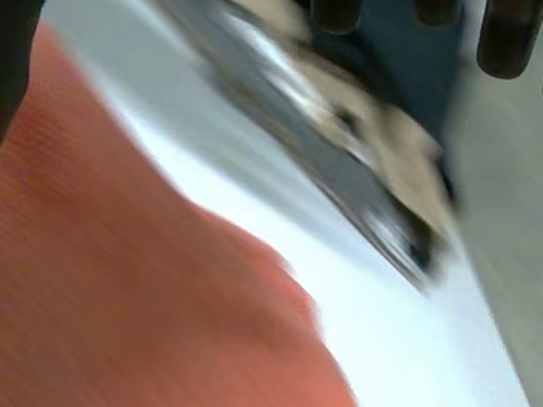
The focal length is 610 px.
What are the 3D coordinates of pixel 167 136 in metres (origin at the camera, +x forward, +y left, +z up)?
(0.315, 0.052, 0.033)

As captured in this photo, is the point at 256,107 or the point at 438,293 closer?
the point at 256,107

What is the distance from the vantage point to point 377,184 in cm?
46.8

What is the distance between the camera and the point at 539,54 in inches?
31.62

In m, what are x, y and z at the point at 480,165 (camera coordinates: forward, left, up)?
(0.785, -0.275, 0.050)

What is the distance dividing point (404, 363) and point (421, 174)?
208 mm

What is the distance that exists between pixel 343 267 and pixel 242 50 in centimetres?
16.4

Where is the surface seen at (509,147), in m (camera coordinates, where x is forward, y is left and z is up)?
(0.766, -0.306, 0.072)

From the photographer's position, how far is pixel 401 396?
35.8cm

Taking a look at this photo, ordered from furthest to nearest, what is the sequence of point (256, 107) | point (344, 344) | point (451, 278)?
point (451, 278), point (256, 107), point (344, 344)

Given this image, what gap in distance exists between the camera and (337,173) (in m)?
0.442

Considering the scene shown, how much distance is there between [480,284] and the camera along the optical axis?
2.309 feet

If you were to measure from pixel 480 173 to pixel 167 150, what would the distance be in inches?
22.49

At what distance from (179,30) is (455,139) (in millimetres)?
544

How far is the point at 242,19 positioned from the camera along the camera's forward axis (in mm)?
427

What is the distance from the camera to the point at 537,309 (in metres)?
0.642

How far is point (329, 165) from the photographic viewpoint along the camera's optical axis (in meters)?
0.438

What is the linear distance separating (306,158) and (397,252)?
4.52 inches

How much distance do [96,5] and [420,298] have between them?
316 millimetres

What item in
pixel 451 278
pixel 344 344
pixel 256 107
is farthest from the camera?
pixel 451 278

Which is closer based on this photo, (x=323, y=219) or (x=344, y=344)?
(x=344, y=344)

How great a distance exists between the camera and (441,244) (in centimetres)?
47.9
